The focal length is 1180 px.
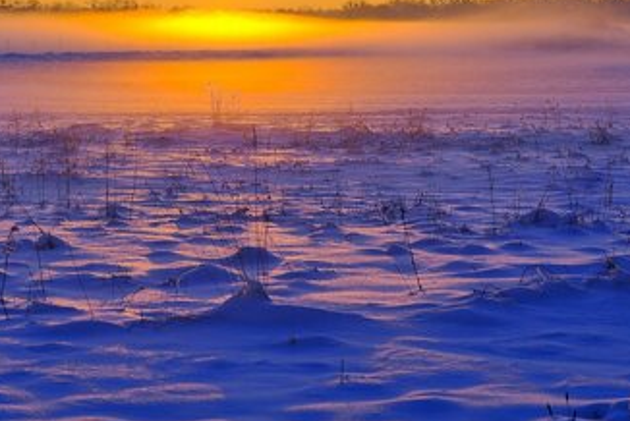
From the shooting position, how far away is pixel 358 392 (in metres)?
5.77

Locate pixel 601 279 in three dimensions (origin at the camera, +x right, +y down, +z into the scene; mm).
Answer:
(1942, 460, 8216)

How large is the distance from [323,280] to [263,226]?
2.40 meters

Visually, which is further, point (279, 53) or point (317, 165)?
point (279, 53)

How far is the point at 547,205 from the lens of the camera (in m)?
12.2

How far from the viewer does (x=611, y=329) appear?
718 centimetres

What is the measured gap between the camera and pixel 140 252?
9422 mm

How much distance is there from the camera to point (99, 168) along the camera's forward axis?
15.7m

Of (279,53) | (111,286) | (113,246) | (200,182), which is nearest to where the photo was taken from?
(111,286)

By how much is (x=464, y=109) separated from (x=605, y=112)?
3606 mm

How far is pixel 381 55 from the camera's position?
237 feet

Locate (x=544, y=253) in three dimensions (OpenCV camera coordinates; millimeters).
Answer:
(1787, 335, 9429)

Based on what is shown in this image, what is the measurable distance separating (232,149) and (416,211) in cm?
728

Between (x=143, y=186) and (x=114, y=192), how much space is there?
55 cm

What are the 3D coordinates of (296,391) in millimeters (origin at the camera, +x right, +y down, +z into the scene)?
(-91, 874, 5793)

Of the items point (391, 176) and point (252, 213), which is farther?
point (391, 176)

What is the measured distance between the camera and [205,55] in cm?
7011

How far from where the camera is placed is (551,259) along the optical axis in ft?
30.0

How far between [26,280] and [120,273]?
69 cm

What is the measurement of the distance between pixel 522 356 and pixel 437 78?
43.7 metres

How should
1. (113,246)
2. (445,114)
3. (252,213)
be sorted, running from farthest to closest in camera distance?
(445,114) → (252,213) → (113,246)

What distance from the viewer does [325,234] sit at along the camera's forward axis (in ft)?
33.9

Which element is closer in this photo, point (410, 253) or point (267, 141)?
point (410, 253)
